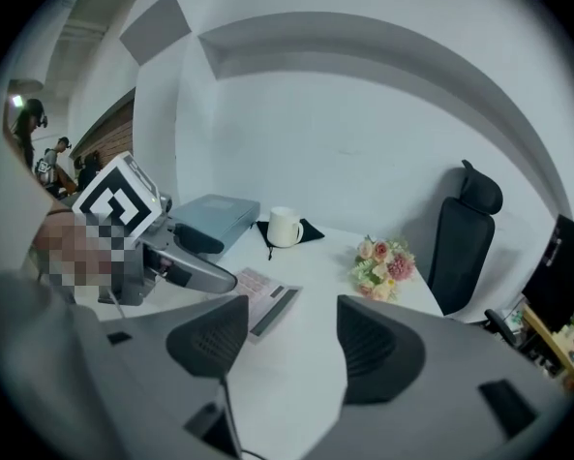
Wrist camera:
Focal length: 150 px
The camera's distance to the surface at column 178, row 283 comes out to 12.6cm.
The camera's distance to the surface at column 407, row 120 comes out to 35.8cm.
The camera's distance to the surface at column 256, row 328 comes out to 21.2cm.
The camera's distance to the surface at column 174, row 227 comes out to 17.4cm.
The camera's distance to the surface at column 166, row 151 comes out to 38.0cm.
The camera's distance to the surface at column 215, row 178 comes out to 63.4cm.
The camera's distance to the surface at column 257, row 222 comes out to 51.7cm.
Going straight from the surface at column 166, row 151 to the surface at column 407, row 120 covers 87.3cm.
